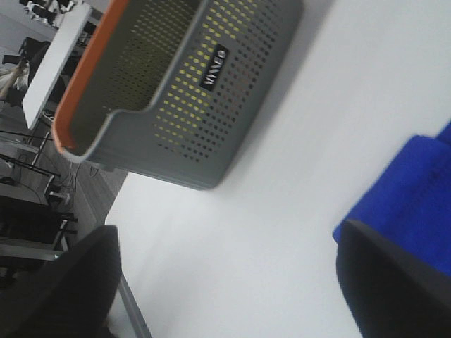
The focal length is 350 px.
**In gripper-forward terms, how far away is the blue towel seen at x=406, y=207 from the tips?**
136 mm

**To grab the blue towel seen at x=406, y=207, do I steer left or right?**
right

